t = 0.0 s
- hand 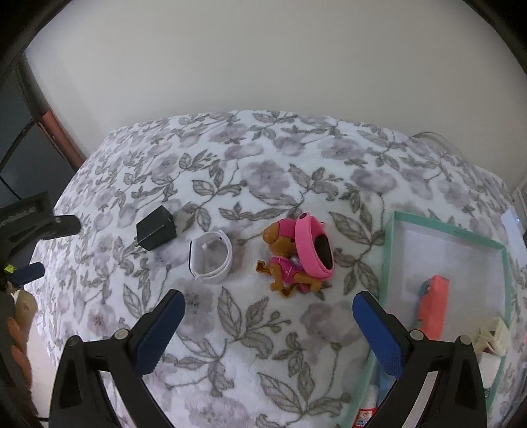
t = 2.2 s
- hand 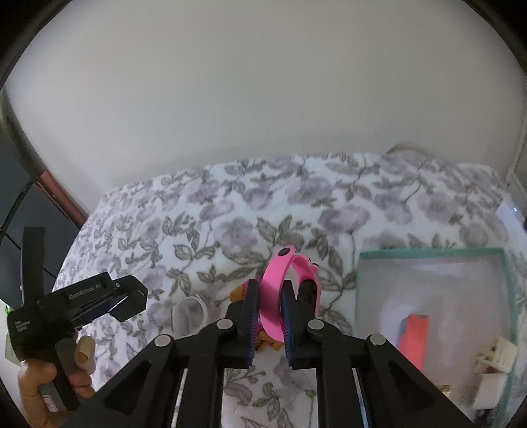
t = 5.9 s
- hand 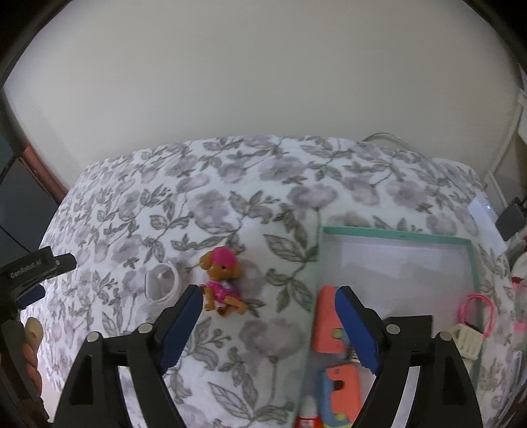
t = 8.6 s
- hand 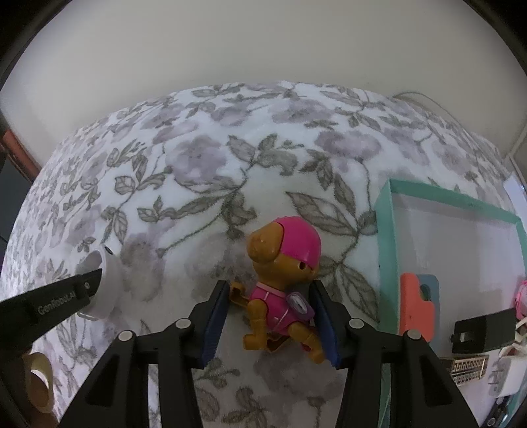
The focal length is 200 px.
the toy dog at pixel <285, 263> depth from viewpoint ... 9.8 centimeters
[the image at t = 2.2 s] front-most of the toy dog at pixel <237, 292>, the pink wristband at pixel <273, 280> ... the pink wristband
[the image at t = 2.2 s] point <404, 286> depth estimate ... 18.2 centimeters
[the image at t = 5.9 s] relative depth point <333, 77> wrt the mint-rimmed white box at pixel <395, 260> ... 6.1 centimeters
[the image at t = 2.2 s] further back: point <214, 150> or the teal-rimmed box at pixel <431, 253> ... point <214, 150>
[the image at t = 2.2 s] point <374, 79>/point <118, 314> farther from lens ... point <374, 79>
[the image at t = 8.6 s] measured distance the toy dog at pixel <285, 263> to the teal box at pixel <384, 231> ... 7.5 centimeters
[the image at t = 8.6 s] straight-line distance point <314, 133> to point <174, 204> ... 15.2 centimeters
